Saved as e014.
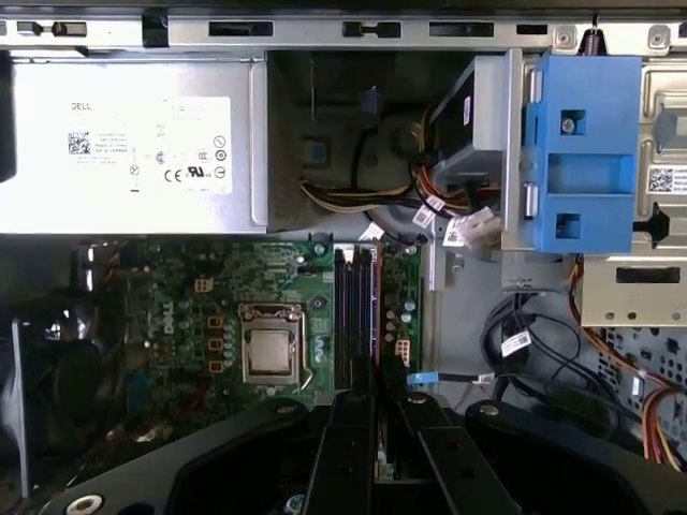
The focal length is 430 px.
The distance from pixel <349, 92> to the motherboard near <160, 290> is 0.24 meters.
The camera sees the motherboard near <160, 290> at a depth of 0.34 meters.
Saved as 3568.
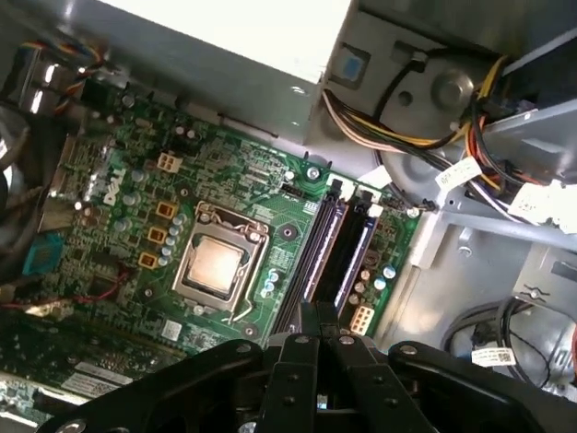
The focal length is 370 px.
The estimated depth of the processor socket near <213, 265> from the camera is 0.25 meters.
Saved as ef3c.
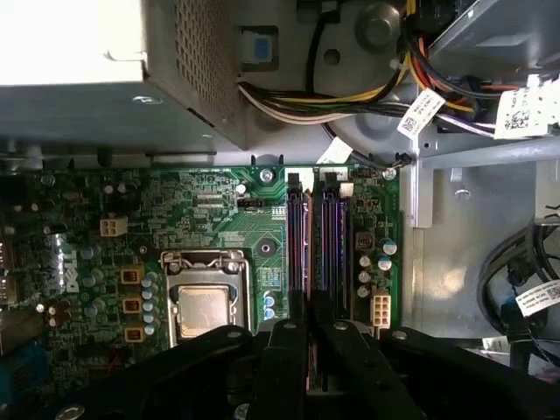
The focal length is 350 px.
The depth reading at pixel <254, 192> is 0.21 meters.
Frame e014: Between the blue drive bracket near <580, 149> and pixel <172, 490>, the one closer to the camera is pixel <172, 490>.
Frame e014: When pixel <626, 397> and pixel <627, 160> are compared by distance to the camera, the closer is pixel <627, 160>.
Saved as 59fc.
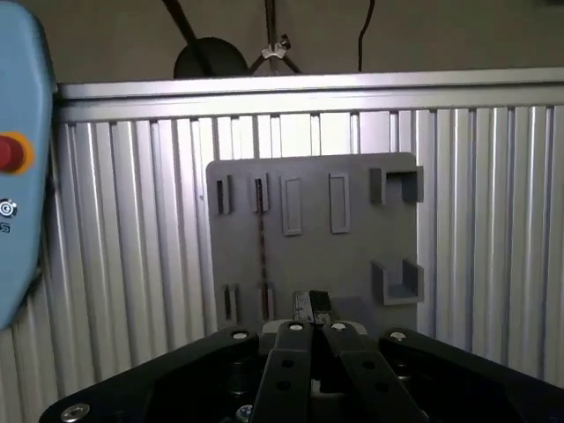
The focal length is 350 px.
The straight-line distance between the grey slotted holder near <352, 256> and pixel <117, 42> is 1.10 meters.
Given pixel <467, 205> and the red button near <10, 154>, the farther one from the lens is pixel <467, 205>.
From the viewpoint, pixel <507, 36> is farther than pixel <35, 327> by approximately 0.77 meters.
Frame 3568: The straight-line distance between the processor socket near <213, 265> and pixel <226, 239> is 0.02 meters.
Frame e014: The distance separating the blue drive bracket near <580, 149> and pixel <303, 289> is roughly 0.22 meters.
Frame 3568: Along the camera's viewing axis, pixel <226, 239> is 0.25 meters out.
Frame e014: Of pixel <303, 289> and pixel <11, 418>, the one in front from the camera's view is pixel <11, 418>.
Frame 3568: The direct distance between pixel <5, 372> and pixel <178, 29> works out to 0.19 meters.
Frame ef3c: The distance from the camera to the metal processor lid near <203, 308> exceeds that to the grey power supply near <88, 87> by 0.14 meters.
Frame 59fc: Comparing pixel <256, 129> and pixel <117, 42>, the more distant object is pixel <117, 42>.
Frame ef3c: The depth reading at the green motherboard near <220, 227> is 0.21 meters.
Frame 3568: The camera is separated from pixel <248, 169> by 0.25 meters.
